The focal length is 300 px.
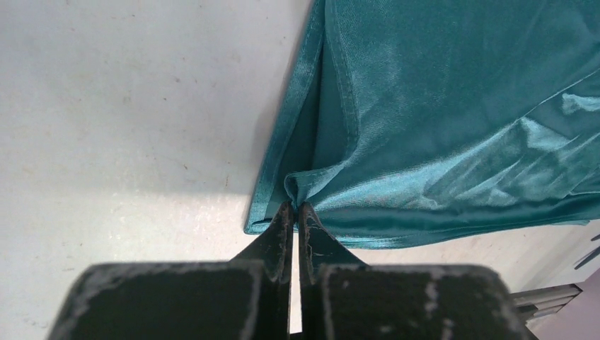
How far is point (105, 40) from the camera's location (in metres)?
0.10

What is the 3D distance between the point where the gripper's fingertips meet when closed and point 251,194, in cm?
2.5

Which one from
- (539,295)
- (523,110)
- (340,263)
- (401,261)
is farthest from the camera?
(539,295)

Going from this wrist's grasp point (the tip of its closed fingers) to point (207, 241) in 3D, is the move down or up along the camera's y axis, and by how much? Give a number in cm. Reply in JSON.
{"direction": "down", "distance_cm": 1.9}

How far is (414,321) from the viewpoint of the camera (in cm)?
3.0

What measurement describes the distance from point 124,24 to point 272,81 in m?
0.05

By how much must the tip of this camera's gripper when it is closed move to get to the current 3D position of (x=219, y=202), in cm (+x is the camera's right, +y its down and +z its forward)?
(-3.8, -0.3, -0.2)

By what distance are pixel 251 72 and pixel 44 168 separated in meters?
0.08

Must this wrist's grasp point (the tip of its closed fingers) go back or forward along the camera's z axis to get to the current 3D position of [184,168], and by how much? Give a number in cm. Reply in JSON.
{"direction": "back", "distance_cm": 1.9}

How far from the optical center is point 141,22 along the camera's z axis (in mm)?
96

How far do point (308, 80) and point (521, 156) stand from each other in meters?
0.19

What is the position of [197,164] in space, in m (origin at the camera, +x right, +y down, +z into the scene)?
(-0.045, -0.003, 0.132)

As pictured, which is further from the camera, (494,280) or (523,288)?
(523,288)

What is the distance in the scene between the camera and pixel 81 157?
0.367 feet

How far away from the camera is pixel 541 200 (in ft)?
0.95

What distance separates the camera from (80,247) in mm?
132

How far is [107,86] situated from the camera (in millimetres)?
102

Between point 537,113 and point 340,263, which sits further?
point 537,113

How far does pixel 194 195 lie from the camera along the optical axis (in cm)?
14.0

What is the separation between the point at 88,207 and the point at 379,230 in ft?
0.54

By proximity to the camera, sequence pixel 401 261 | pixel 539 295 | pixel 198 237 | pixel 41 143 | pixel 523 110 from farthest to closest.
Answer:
1. pixel 539 295
2. pixel 401 261
3. pixel 523 110
4. pixel 198 237
5. pixel 41 143

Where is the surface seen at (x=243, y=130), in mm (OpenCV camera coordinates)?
(-25, -18, 131)

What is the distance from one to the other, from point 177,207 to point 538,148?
257 mm

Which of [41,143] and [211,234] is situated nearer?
[41,143]

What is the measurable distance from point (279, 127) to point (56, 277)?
0.12 meters

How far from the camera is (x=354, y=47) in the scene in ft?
0.43

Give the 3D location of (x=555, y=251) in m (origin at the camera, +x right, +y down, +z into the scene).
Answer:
(0.356, 0.111, 0.421)
